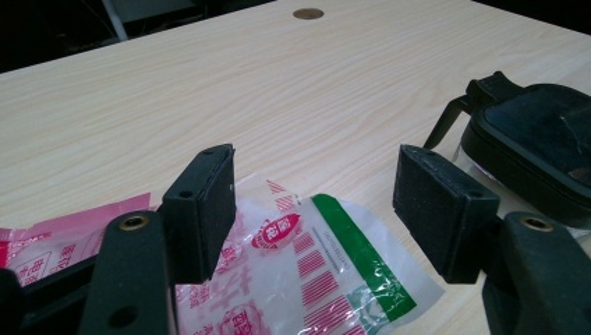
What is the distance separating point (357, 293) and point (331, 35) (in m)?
0.386

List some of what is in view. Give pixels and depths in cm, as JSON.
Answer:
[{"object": "bag", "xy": [314, 267], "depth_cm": 13.7}]

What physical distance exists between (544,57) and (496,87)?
0.295 meters

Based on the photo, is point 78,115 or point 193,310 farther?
point 78,115

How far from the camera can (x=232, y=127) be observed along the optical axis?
11.45 inches

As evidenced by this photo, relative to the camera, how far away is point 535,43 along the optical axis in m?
0.399

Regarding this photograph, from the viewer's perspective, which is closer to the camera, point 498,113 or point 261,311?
point 261,311

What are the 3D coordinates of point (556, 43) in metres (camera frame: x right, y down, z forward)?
(0.346, -0.164, 0.398)

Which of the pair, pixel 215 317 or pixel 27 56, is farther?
pixel 27 56

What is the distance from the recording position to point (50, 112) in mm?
314

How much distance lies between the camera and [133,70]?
0.371 meters

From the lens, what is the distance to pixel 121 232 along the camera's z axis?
67 millimetres

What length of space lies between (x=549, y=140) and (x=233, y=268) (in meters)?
0.167

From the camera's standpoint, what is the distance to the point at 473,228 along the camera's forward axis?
7.3cm

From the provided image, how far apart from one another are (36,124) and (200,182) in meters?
0.323

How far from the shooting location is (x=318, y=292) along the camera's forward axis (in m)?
0.128

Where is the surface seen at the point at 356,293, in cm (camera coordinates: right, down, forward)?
(2.4, 5.1, 12.1)

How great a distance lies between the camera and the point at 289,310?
12.8 centimetres
